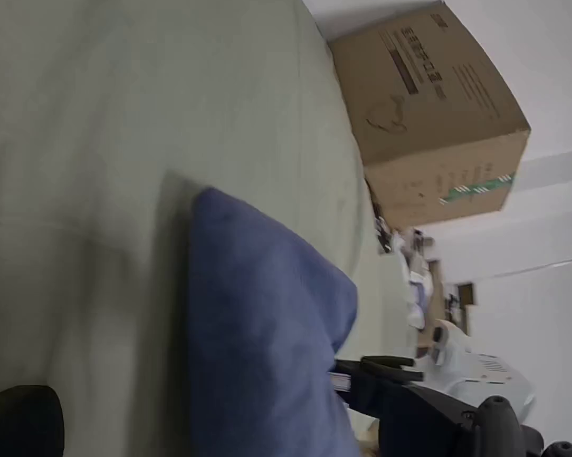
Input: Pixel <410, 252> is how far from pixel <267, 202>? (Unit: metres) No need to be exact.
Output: Approx. 1.13 meters
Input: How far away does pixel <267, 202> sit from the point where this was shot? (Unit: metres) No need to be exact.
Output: Approx. 0.22 meters
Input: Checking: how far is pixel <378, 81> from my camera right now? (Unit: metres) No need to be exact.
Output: Approx. 0.84 meters
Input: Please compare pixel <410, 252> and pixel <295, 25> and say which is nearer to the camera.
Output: Pixel <295, 25>
